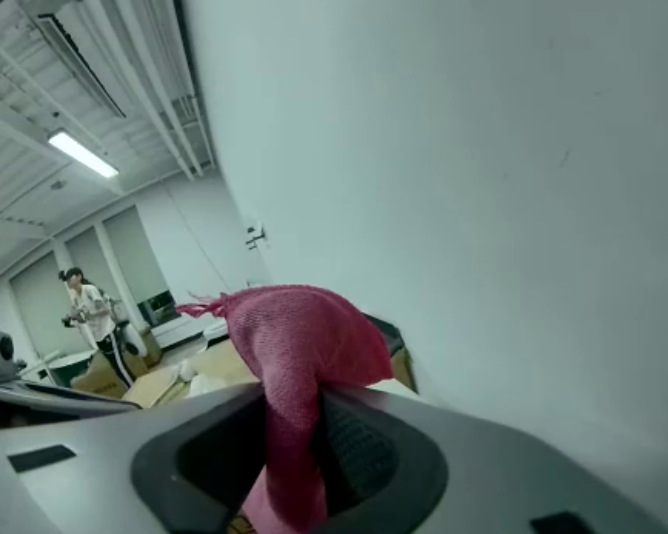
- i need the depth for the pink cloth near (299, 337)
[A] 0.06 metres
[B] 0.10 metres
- [B]
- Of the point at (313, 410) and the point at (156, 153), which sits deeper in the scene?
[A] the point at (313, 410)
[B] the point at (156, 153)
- [B]
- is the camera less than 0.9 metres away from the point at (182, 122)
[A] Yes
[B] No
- [B]
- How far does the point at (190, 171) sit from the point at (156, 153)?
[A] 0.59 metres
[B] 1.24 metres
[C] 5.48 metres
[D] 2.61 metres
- [A]
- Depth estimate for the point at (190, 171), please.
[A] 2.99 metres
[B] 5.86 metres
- [A]
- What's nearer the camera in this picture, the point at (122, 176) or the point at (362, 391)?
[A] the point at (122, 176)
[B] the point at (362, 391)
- [B]
